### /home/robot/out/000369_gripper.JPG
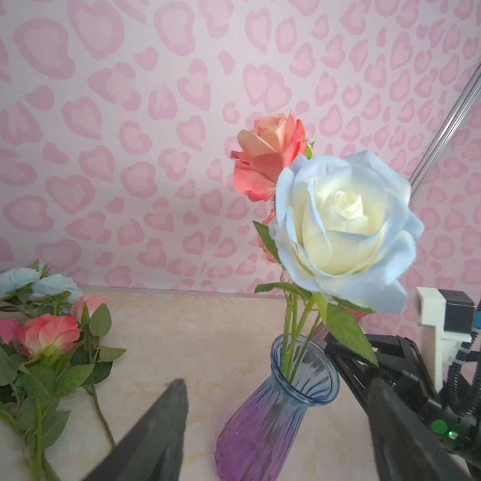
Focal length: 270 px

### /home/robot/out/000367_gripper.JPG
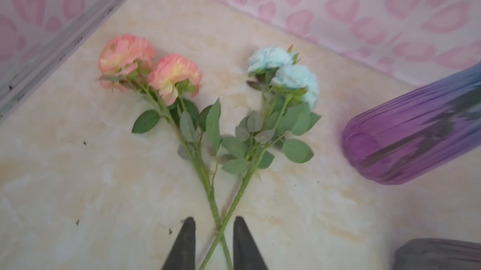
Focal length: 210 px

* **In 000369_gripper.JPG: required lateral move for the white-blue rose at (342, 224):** Right
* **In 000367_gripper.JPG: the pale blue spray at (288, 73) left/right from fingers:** Right 11 cm
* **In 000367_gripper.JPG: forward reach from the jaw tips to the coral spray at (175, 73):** 21 cm
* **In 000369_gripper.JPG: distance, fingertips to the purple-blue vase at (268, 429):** 30 cm
